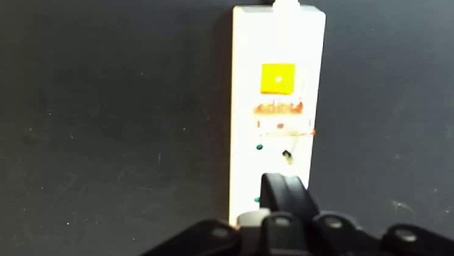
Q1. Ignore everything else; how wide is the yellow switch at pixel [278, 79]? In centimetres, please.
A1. I'd put it at 2.1 centimetres.

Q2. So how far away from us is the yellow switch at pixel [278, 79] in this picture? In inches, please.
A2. 11.3 inches.

